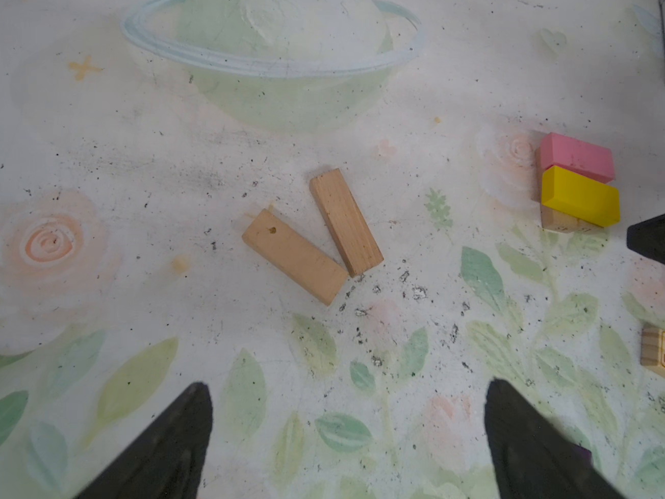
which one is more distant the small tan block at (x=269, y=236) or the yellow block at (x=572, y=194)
The yellow block.
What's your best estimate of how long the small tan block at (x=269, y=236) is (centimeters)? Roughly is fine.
7 centimeters.
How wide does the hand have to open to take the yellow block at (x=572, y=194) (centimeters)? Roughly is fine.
3 centimeters.
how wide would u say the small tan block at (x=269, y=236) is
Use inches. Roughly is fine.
1 inch.
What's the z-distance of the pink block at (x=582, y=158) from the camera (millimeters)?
299 millimeters.
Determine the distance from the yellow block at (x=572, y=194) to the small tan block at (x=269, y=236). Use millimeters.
245 millimeters.
